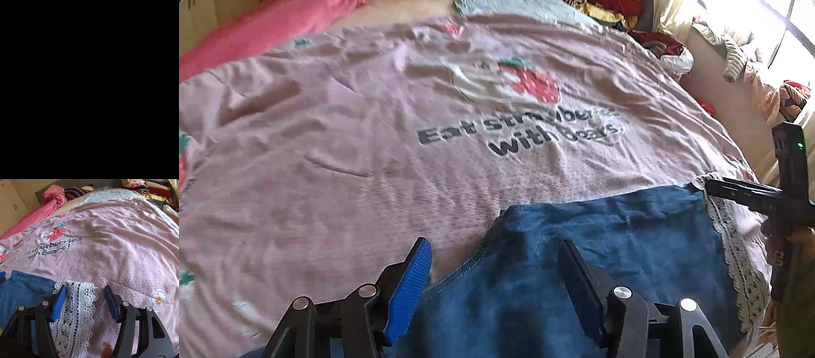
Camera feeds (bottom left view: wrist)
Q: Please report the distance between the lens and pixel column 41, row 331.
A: ~4 centimeters
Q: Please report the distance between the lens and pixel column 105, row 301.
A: ~11 centimeters
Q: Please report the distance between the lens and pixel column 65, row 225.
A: ~31 centimeters
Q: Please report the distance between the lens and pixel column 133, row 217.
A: ~22 centimeters
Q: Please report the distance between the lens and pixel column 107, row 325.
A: ~9 centimeters
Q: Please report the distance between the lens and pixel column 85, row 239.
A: ~22 centimeters
